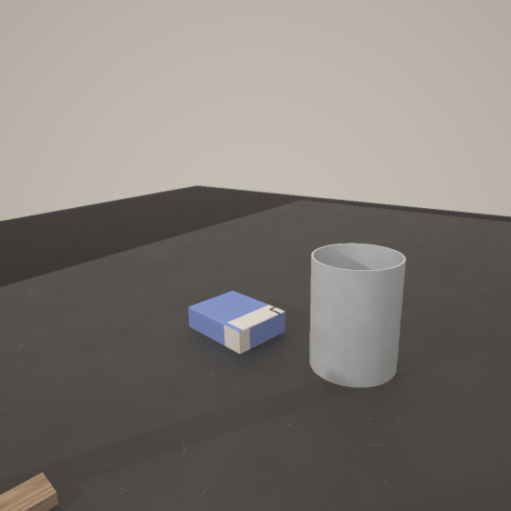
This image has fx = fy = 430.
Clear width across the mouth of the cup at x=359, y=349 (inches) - 2.0 inches
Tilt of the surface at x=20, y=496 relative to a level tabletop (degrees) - 0 degrees
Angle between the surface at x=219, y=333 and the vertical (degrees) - 0 degrees
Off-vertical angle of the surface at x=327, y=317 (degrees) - 0 degrees
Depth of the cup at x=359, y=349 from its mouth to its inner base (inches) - 2.7 inches
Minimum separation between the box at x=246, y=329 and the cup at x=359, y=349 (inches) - 1.3 inches
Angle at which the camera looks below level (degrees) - 17 degrees
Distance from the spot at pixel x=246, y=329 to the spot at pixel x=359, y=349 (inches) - 3.1 inches
